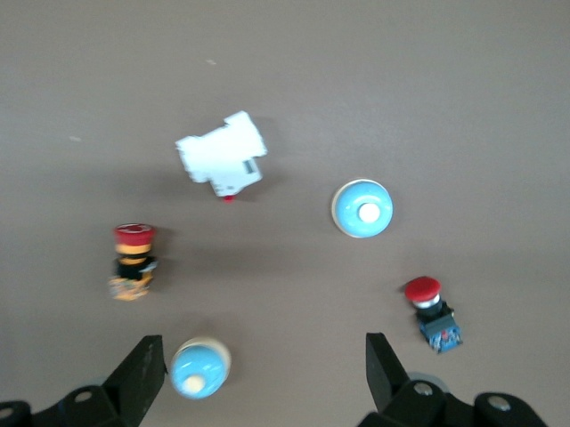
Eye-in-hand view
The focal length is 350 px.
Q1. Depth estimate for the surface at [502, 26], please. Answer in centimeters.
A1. 35.0 cm

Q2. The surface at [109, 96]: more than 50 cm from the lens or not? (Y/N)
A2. N

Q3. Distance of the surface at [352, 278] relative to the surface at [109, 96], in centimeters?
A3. 32.8 cm

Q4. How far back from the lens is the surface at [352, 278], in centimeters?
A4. 39.1 cm

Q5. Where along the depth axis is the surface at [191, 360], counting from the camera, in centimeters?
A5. 37.4 cm

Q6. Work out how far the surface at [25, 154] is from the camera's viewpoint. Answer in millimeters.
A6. 368 mm

